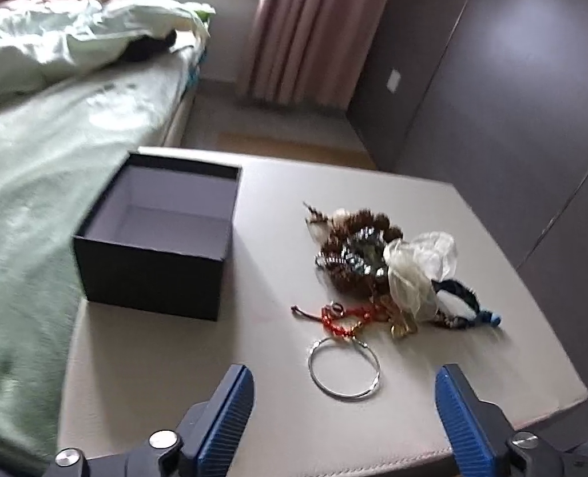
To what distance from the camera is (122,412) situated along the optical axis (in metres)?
0.170

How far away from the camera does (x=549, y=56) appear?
60.9 cm

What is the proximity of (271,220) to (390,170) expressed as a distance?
3.736 ft

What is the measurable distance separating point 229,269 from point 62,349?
145 mm

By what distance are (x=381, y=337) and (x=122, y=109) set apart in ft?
1.646

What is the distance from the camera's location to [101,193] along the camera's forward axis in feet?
0.741

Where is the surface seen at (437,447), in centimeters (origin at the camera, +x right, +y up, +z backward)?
(9.1, -13.5, -18.6)

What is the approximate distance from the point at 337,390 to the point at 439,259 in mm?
144

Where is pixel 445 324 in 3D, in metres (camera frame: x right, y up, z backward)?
(0.131, -0.073, -0.278)

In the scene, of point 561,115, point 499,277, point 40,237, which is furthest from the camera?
point 561,115

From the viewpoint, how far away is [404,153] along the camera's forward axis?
1274 millimetres

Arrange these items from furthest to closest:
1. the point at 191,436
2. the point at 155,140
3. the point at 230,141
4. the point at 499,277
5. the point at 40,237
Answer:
the point at 230,141
the point at 155,140
the point at 499,277
the point at 40,237
the point at 191,436

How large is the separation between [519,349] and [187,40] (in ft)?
3.586

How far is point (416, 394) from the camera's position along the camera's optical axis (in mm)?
220

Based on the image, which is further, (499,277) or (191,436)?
(499,277)

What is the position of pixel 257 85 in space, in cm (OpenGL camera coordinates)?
(-19.6, 75.6, -162.8)

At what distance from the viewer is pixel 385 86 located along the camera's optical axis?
1454 mm

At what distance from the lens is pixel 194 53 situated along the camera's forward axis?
94.9 cm

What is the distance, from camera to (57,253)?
246 mm

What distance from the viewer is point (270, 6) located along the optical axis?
1.368m

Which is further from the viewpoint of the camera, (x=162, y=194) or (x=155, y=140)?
(x=155, y=140)

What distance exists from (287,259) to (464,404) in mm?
230

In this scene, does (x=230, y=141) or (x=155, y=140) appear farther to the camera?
(x=230, y=141)
